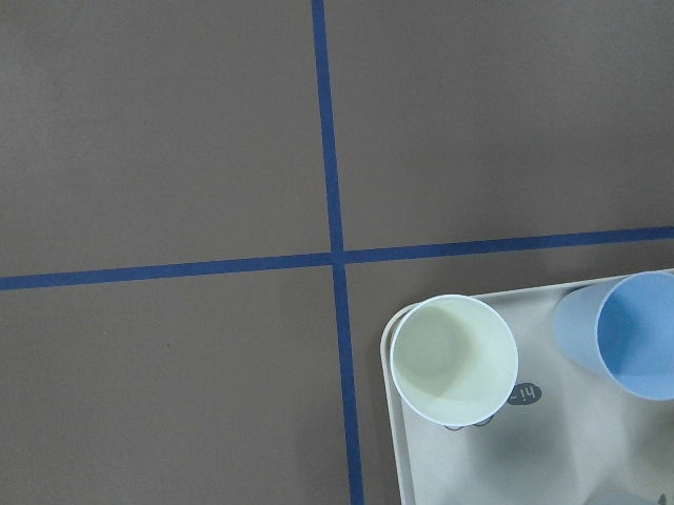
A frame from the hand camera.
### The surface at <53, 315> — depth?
Looks like 0.371 metres.

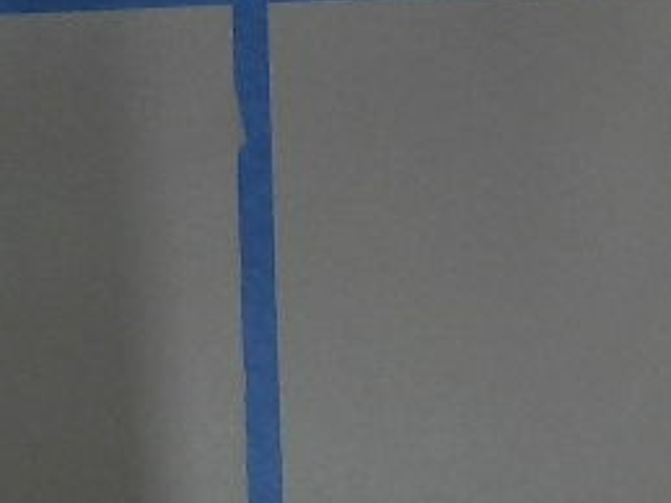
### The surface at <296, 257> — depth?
Looks like 0.332 metres.

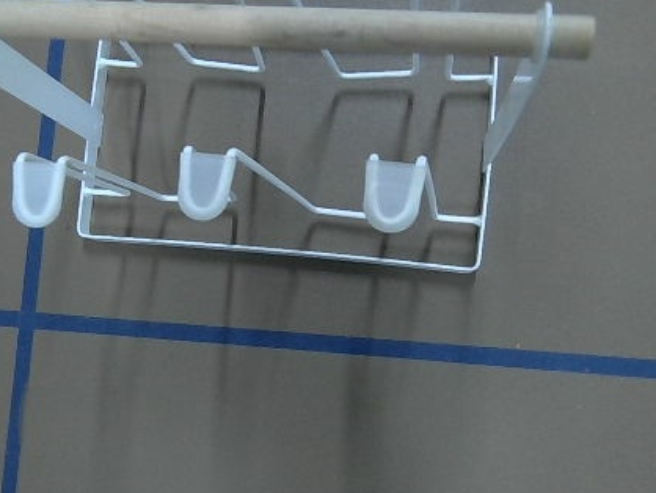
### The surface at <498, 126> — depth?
Looks like 0.345 metres.

